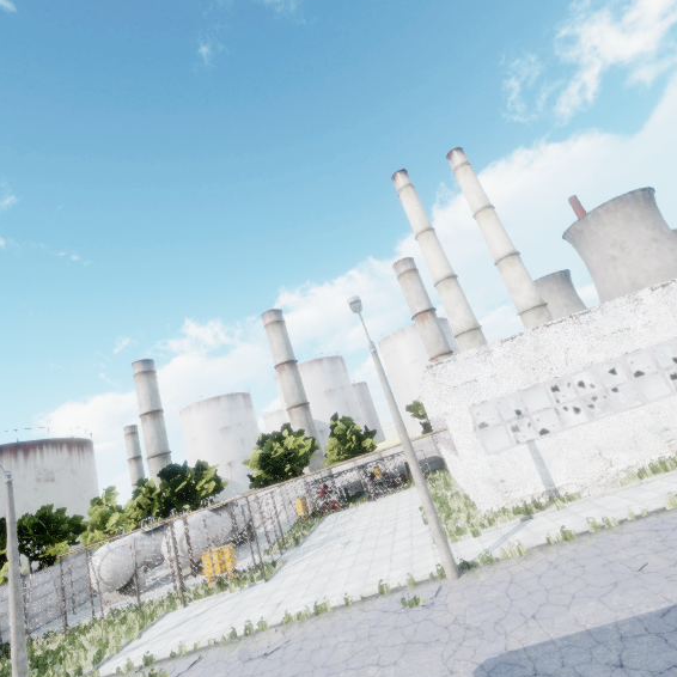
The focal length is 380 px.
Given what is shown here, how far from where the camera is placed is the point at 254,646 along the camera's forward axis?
45.2ft

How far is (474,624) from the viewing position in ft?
34.3

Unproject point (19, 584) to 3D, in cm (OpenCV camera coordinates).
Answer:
(-1340, 1035, 1661)

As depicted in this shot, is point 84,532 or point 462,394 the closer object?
point 462,394

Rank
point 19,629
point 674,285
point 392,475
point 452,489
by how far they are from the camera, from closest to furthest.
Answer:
point 19,629
point 674,285
point 452,489
point 392,475

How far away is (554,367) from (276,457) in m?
34.4

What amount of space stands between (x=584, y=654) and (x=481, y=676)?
2167mm

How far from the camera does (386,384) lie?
1543 centimetres

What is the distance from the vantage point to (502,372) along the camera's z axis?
20013 millimetres

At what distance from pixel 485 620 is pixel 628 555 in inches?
185

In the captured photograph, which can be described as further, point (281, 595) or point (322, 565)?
point (322, 565)

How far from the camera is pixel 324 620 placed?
548 inches

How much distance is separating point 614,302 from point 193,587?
29012 millimetres

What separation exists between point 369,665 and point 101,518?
134 ft

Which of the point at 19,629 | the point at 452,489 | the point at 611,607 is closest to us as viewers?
the point at 611,607

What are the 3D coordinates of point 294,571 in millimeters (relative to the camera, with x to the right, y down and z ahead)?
(-2349, 12669, 21291)

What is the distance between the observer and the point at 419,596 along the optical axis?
43.2 ft

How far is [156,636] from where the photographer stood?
722 inches

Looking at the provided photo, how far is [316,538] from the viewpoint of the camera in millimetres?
27428

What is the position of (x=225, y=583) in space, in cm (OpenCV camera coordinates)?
(-670, 1458, 2337)

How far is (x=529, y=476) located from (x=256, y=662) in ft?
45.7

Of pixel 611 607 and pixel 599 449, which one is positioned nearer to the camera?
pixel 611 607

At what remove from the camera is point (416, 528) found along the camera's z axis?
2151 centimetres
